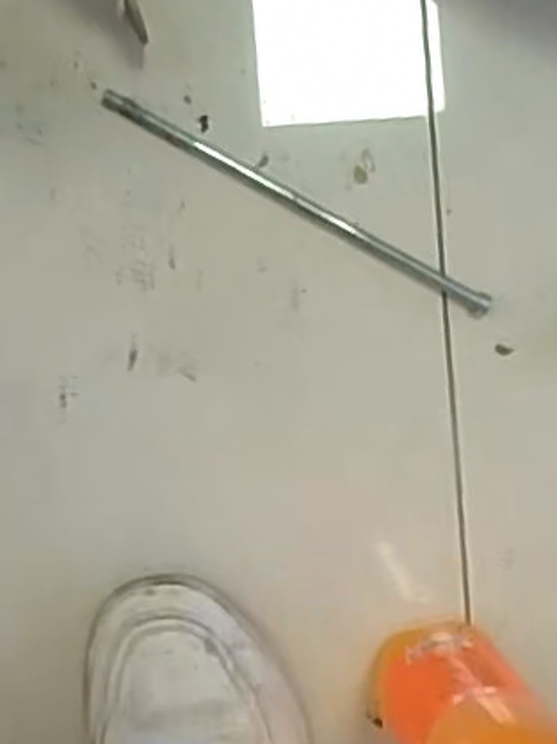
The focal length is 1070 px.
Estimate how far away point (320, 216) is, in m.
0.514
